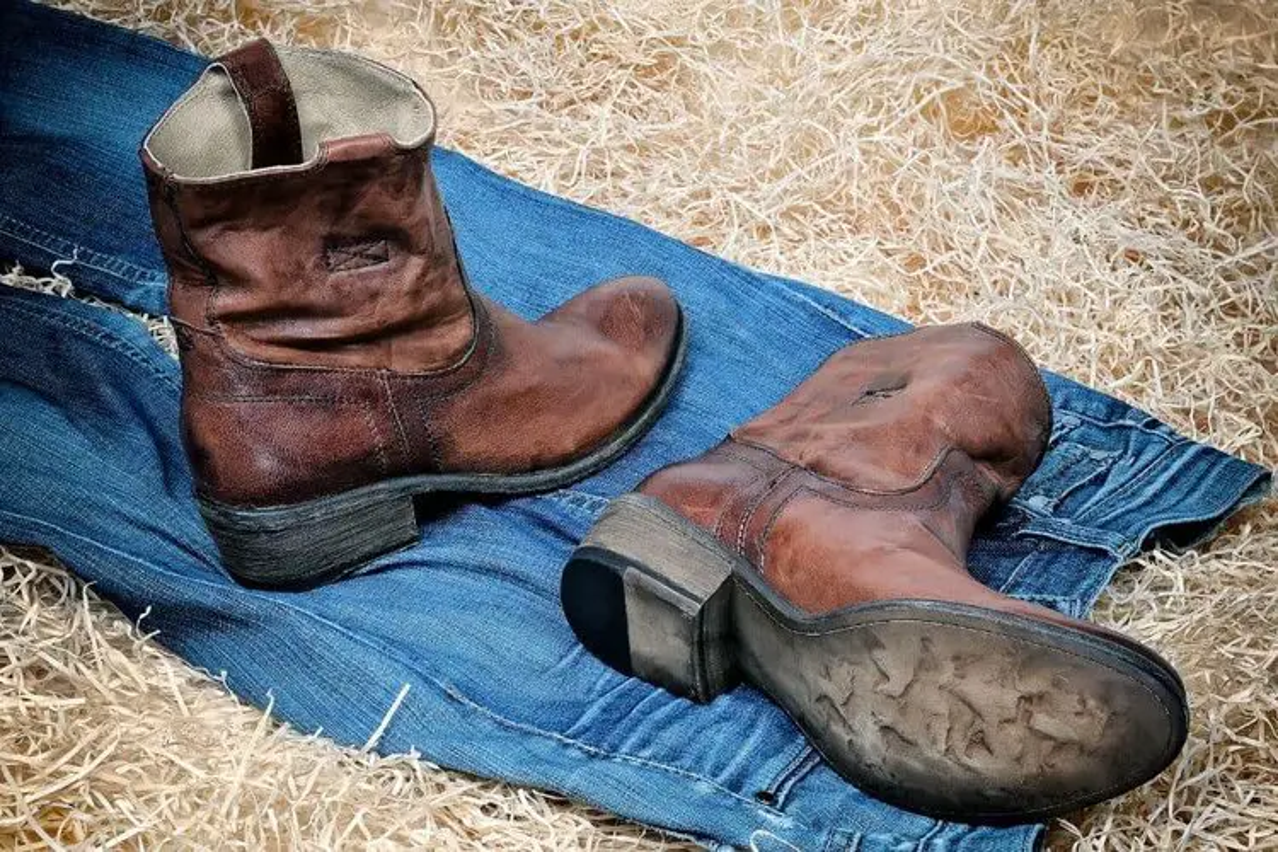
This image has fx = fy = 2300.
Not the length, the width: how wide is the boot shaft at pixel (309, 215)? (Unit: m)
The boot shaft at pixel (309, 215): about 0.154 m.
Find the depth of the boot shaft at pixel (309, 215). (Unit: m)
That's 1.070 m.
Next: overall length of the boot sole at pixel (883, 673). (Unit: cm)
It's about 26.9 cm long.
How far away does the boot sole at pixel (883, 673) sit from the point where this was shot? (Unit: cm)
98.2 cm or so.
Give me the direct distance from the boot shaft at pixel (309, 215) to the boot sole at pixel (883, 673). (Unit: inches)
Estimated: 13.4 in.
